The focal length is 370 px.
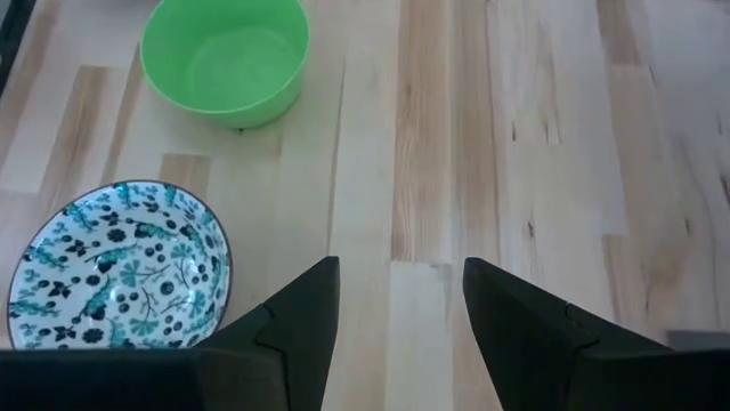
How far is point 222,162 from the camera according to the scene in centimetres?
28.1

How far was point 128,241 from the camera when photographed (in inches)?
9.57

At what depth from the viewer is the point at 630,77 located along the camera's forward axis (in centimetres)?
30.5

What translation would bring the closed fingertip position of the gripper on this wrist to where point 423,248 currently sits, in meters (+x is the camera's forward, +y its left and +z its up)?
(0.155, -0.030, -0.010)

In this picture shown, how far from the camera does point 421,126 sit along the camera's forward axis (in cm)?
29.1

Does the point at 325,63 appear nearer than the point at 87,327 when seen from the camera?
No

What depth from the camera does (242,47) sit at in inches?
12.03

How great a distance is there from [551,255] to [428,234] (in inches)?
3.52

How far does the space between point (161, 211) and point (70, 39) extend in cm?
20.3

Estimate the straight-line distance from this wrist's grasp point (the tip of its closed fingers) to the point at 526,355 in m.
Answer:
0.043

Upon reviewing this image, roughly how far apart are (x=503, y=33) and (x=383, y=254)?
218mm

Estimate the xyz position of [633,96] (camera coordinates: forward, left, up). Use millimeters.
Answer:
(301, -219, 92)

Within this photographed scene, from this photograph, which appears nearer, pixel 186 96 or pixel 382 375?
pixel 382 375

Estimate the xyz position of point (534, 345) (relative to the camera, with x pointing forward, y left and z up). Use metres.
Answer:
(0.069, -0.032, -0.026)

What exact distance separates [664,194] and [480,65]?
172 mm

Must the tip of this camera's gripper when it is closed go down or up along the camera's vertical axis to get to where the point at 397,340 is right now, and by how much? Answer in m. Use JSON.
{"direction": "down", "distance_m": 0.070}

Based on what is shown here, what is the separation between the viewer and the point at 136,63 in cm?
30.4

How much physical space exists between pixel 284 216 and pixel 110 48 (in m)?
0.214

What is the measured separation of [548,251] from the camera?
264 millimetres

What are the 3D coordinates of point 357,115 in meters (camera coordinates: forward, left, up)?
(0.293, 0.008, 0.073)

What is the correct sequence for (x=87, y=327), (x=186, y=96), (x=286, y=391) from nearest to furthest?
(x=286, y=391)
(x=87, y=327)
(x=186, y=96)

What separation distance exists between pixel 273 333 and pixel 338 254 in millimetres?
200

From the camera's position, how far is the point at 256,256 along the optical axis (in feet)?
0.857

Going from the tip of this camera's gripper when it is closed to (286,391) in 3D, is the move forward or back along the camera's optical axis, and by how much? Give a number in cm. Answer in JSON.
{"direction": "back", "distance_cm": 4.9}

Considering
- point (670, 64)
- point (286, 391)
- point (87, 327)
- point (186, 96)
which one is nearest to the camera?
point (286, 391)

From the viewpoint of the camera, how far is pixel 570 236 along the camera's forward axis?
268 mm

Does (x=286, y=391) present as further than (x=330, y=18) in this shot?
No
